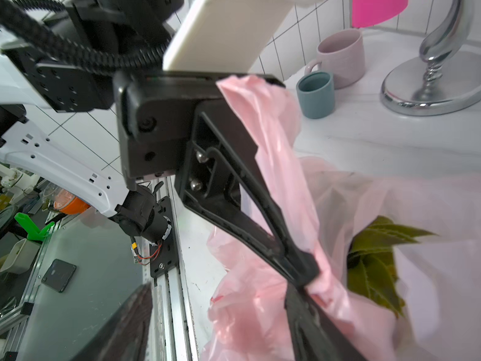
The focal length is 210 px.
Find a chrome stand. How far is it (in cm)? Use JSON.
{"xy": [456, 83], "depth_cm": 35.7}
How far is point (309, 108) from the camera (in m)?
0.473
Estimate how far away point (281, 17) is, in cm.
10.0
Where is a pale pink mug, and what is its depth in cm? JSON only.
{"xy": [341, 51], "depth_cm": 44.8}
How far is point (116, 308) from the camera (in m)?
0.456
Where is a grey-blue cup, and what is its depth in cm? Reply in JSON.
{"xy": [316, 84], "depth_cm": 47.4}
